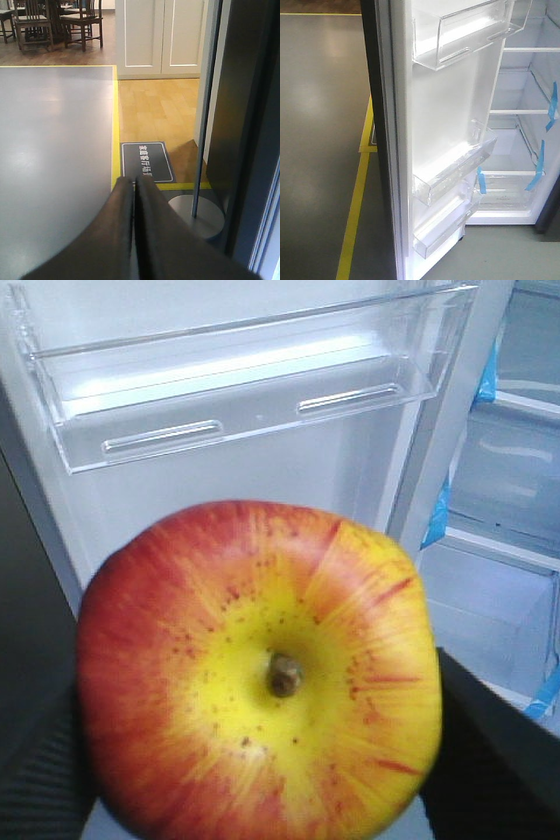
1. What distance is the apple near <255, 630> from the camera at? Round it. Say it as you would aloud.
Ten centimetres
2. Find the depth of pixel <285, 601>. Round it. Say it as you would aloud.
Ten centimetres
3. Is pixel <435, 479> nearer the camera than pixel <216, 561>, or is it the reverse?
Pixel <216, 561>
